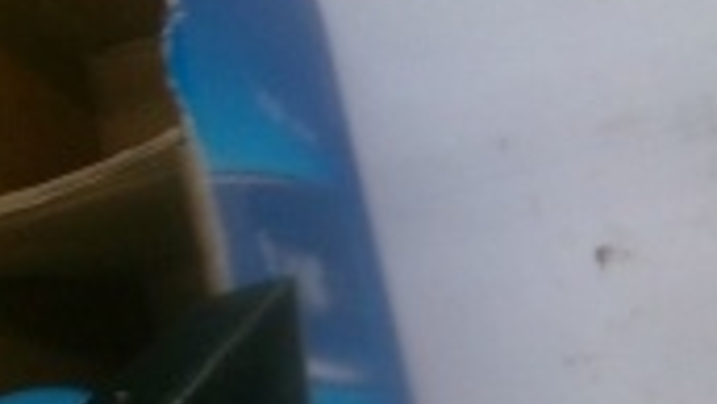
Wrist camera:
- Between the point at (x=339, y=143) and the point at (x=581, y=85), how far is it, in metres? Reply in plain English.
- Taking depth into account, the point at (x=581, y=85) and the point at (x=339, y=143) are 0.095 metres apart.
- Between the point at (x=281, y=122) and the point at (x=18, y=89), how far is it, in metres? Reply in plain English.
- Taking depth into account, the point at (x=18, y=89) and the point at (x=281, y=122) are 0.114 metres apart.
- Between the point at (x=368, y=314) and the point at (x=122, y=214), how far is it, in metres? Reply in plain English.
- Taking depth into account, the point at (x=122, y=214) and the point at (x=368, y=314) are 0.099 metres apart.
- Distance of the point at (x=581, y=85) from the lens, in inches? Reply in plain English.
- The estimated depth of the point at (x=581, y=85) from the camera is 13.6 inches.
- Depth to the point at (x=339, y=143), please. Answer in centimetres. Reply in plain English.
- In this image, the depth of the point at (x=339, y=143) is roughly 34.0 centimetres.
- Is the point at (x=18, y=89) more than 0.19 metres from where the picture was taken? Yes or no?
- yes
